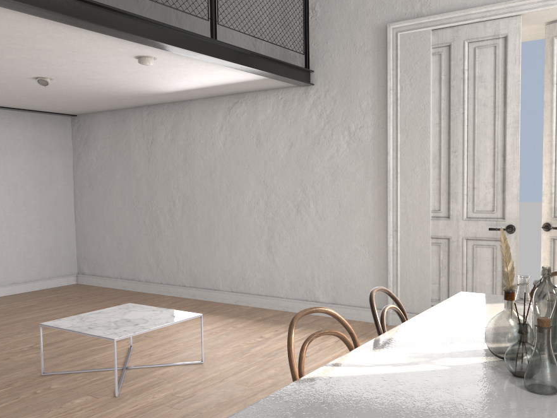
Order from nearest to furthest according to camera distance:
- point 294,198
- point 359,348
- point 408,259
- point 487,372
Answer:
1. point 487,372
2. point 359,348
3. point 408,259
4. point 294,198

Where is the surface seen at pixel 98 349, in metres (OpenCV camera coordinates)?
(-1.56, 1.22, 4.86)

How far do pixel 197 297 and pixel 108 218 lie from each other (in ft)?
6.36

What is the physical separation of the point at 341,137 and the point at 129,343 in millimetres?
2876

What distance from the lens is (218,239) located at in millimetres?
6780

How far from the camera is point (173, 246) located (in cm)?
723

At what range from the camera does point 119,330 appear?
3.93 m

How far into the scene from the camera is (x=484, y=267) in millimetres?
5023

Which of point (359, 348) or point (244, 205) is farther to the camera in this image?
point (244, 205)

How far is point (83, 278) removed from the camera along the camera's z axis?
8.28m

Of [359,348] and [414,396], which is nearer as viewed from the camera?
[414,396]

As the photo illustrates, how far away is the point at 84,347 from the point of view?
4.93 meters

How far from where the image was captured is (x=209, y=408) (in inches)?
138

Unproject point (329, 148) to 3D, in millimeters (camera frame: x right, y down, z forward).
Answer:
(532, -629, 5856)

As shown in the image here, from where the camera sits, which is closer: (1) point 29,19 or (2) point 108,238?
(1) point 29,19

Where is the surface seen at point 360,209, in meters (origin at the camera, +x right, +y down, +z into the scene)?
(0.83, 0.00, 5.68)

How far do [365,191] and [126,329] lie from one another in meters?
2.77

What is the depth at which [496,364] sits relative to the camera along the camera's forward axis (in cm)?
183

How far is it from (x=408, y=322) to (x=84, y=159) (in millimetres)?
6777

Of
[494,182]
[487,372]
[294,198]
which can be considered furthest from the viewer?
[294,198]

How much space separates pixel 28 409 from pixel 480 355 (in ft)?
9.51

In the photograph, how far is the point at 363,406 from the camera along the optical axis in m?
1.51

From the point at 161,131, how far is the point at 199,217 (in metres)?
1.25
